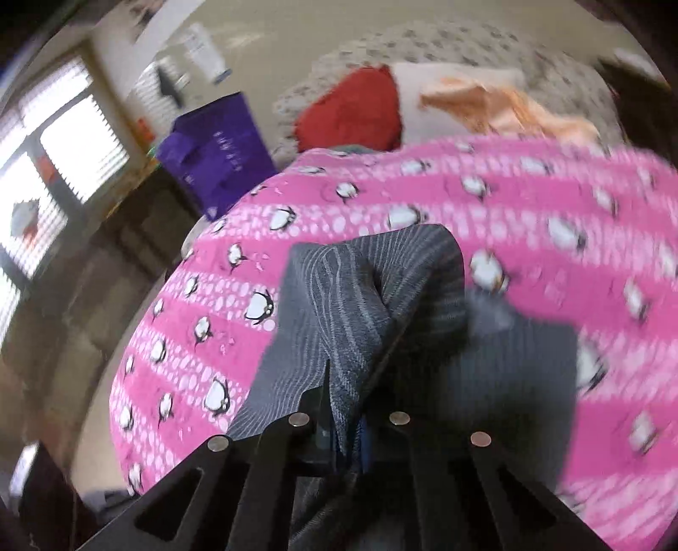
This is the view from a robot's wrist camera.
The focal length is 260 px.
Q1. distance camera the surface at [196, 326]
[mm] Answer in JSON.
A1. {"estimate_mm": 364}

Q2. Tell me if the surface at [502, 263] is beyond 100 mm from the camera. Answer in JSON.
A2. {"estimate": true}

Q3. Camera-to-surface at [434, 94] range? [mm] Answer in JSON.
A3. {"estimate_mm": 471}

